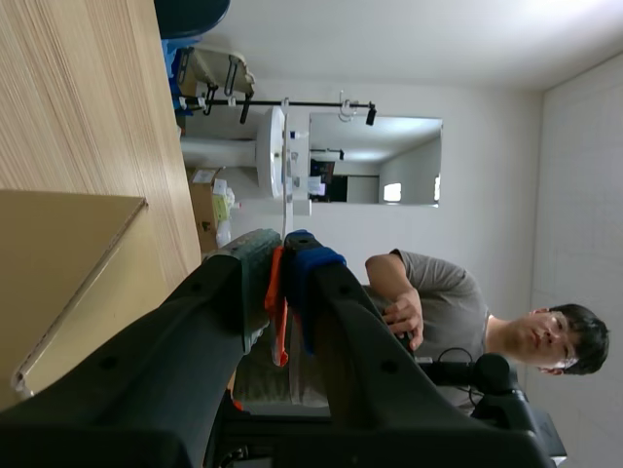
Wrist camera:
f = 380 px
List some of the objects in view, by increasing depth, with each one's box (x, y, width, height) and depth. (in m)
1. brown cardboard box: [0, 191, 168, 218], 0.137 m
2. eyeglasses: [550, 311, 28, 59], 0.905 m
3. brown cardboard box: [189, 168, 31, 86], 2.039 m
4. white pedestal sink: [181, 107, 104, 91], 2.140 m
5. wall mirror: [309, 113, 133, 94], 2.652 m

